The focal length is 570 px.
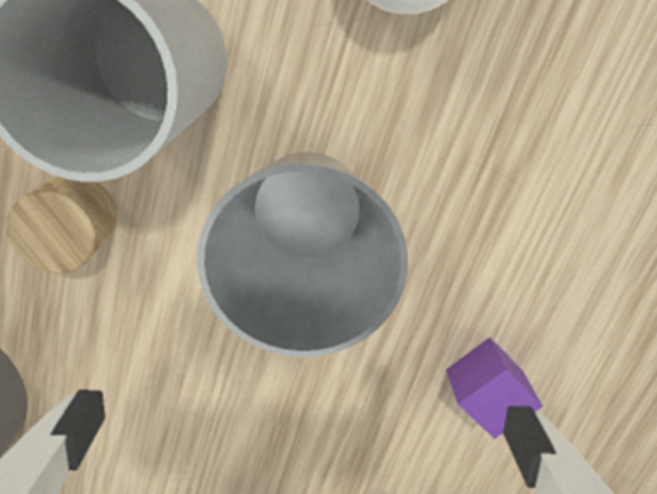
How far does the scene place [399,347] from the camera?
1.115ft

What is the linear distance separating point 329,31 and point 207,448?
26.3 centimetres

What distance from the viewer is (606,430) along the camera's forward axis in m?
0.364

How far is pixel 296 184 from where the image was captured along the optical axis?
11.68 inches

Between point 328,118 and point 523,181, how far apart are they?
10.7cm

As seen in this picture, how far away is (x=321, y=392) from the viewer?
35.2 cm

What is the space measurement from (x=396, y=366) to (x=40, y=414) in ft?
0.739

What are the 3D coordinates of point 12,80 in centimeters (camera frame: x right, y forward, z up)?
(-11.1, 19.8, 5.8)

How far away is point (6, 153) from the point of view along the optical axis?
29.3 centimetres

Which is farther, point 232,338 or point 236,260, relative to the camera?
point 232,338

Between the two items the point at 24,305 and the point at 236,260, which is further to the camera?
the point at 24,305

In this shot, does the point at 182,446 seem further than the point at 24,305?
Yes

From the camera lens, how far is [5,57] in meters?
0.192

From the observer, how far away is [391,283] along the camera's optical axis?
247 millimetres

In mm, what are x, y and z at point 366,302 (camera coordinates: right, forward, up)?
(17, 261, -25)

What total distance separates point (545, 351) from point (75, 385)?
0.284 m

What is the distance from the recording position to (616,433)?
0.365 m
